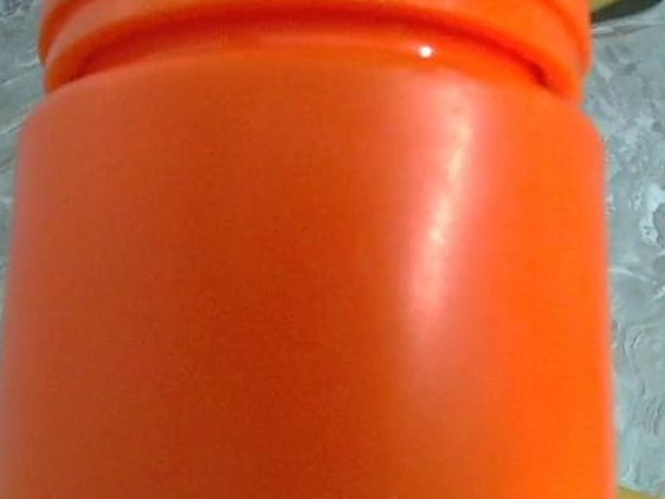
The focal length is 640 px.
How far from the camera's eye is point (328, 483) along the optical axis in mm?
46

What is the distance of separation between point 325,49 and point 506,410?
1.23 inches

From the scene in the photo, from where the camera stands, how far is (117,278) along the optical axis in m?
0.048

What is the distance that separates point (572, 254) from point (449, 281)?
0.044 feet

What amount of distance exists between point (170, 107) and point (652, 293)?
34.9 centimetres

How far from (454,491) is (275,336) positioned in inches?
0.69

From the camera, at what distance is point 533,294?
52 millimetres

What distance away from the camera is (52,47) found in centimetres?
5.9

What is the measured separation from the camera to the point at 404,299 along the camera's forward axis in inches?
1.87

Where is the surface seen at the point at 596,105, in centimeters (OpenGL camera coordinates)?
(17.1, 9.4, -42.7)

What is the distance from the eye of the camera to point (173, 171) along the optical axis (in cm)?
4.8

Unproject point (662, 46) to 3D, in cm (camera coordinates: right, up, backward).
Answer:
(23.2, 14.3, -46.4)

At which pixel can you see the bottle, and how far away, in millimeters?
(299, 341), 46 millimeters

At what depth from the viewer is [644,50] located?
0.461 metres

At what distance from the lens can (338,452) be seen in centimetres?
4.6
